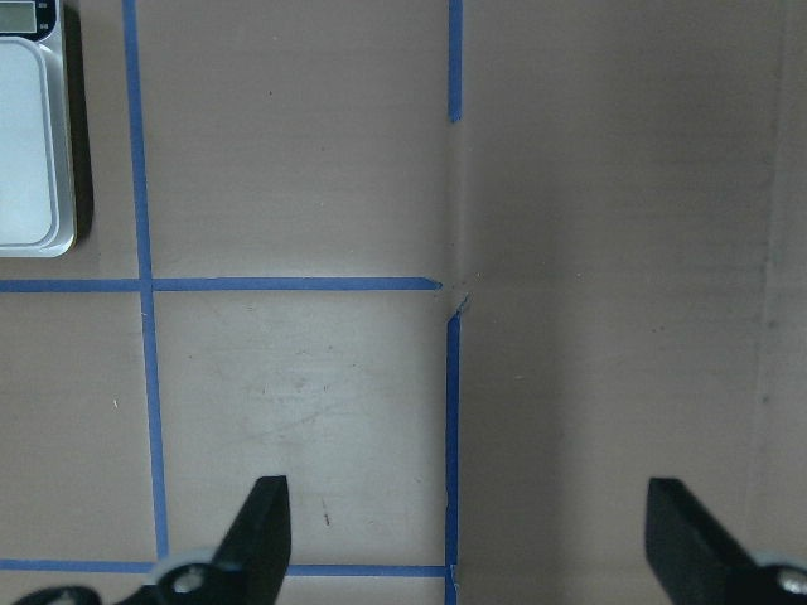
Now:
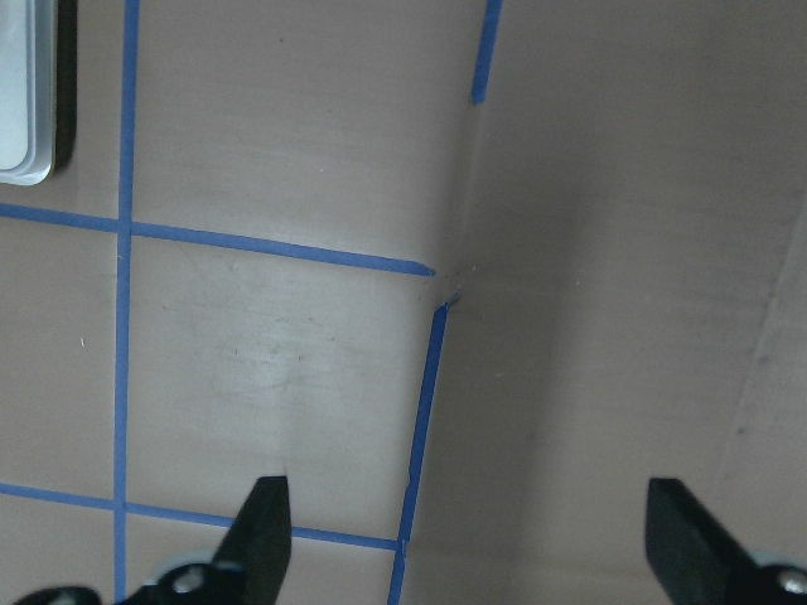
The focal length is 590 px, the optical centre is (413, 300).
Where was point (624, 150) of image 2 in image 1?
[599, 144]
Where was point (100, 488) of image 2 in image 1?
[143, 551]
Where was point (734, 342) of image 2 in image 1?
[740, 310]
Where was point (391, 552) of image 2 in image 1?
[441, 579]
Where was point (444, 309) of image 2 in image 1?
[456, 319]
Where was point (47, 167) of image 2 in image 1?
[70, 237]
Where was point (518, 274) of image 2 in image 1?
[521, 274]
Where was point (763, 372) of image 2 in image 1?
[775, 335]
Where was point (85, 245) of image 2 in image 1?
[110, 308]
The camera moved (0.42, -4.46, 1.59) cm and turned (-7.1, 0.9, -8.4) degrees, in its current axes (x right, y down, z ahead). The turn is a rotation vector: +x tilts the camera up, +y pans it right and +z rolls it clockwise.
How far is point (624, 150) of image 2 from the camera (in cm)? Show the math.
Same point in image 1: (599, 144)
Lens distortion: small
With the camera's turn undone = (599, 144) rotated by (7.1, -0.9, 8.4) degrees = (623, 94)
Shift in y = 94 − 150 = -56 px
Pixels from centre = 94 − 300 = -206 px
Depth = (focal length × move down − pixels from centre × move ahead) ÷ shift = (590 × (-4.46) − (-206) × 1.59) ÷ (-56) = (-2631.4 − (-327.54)) ÷ (-56) = -2303.86 ÷ (-56) = 41.1 cm
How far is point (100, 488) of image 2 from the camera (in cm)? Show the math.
Same point in image 1: (143, 551)
Lens distortion: small
With the camera's turn undone = (143, 551) rotated by (7.1, -0.9, 8.4) degrees = (115, 430)
Shift in y = 430 − 488 = -58 px
Pixels from centre = 430 − 300 = 130 px
Depth = (focal length × move down − pixels from centre × move ahead) ÷ shift = (590 × (-4.46) − 130 × 1.59) ÷ (-58) = (-2631.4 − 206.7) ÷ (-58) = -2838.1 ÷ (-58) = 48.9 cm
